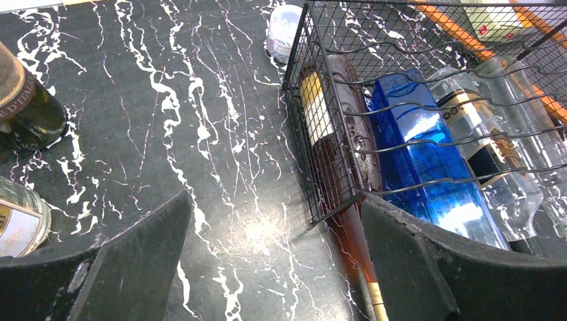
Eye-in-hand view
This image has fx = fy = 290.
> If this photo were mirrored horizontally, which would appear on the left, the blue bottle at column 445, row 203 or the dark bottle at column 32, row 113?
The blue bottle.
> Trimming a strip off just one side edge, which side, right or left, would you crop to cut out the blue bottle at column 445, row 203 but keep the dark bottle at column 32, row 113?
Right.
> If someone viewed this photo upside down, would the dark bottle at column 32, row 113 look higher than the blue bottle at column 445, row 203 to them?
No.
